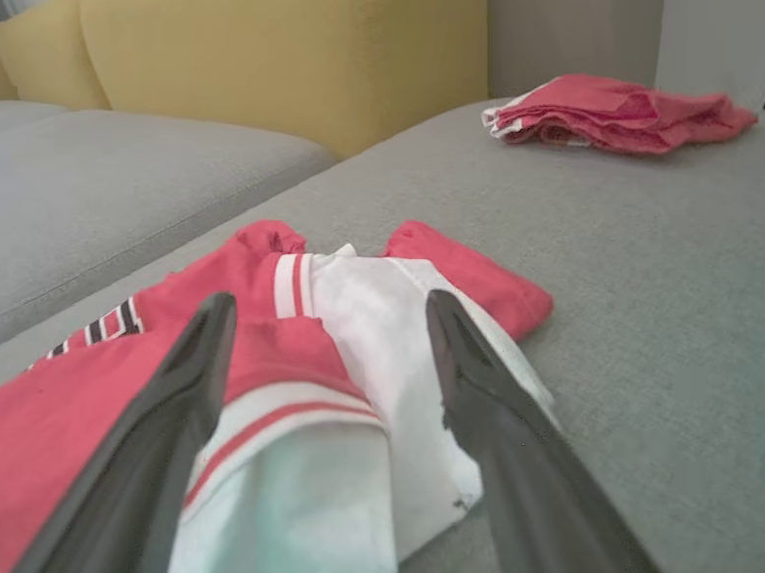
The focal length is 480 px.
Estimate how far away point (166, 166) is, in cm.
64.6
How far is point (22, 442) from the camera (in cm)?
16.4
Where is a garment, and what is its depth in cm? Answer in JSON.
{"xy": [598, 111], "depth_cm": 35.2}
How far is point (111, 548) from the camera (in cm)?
5.8
